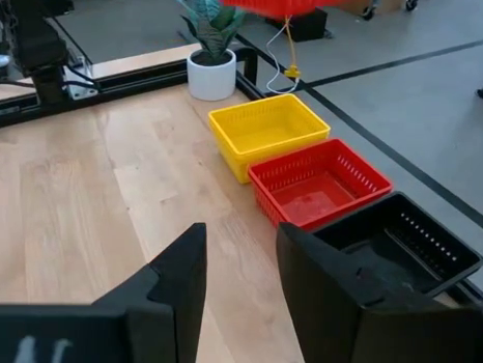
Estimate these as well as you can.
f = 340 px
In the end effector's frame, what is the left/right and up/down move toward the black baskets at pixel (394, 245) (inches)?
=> Right 8.5 inches / down 6.5 inches
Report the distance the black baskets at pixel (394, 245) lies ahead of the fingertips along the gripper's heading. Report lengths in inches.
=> 10.3 inches
